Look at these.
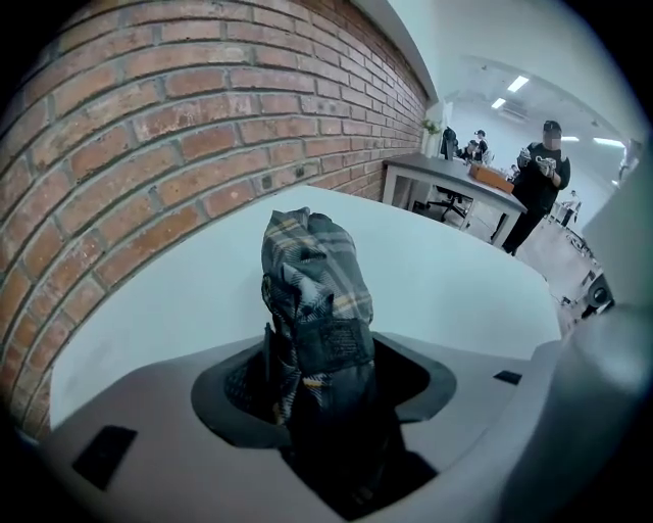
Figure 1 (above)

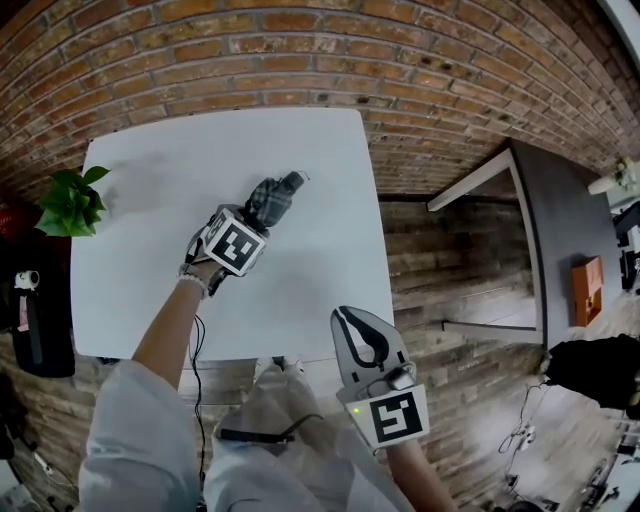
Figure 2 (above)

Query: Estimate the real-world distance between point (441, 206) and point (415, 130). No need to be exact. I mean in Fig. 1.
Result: 142 centimetres.
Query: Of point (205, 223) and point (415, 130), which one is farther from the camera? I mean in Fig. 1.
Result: Point (415, 130).
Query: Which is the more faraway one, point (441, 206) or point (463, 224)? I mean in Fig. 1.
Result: Point (441, 206).
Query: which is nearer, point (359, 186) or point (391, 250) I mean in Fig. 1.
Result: Point (391, 250).
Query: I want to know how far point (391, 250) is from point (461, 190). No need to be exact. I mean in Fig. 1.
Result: 81 centimetres.
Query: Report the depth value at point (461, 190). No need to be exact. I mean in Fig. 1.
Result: 61 centimetres.
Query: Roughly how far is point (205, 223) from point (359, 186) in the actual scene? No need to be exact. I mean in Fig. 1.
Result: 67 centimetres.
